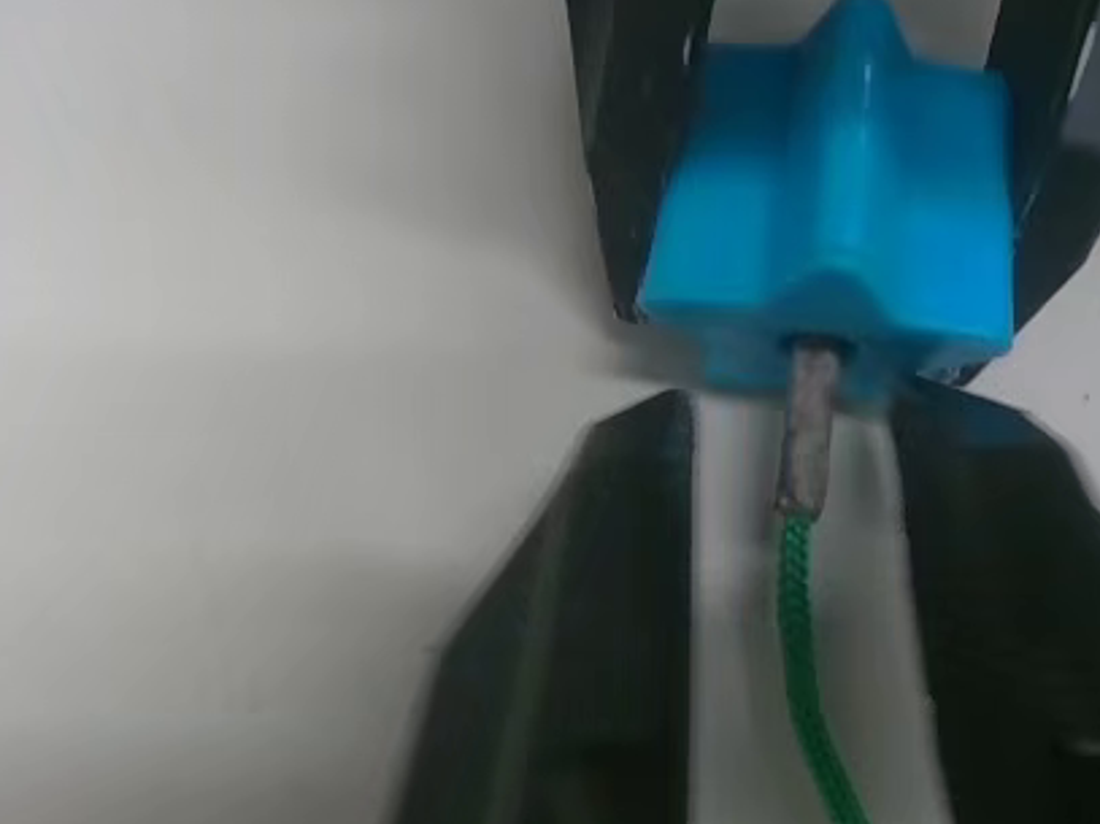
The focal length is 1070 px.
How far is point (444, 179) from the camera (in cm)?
11.7
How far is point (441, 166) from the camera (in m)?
0.118
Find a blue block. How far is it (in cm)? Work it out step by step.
Pixel: (836, 201)
Opposite edges: (666, 194), (1006, 194)
Size in the image = 1006 - 666 = 340 px
Physical size ~ 3.0 cm
Distance from the camera = focal length * physical size / size in the image = 1070 * 3.0 / 340 = 9.4 cm
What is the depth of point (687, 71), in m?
0.091
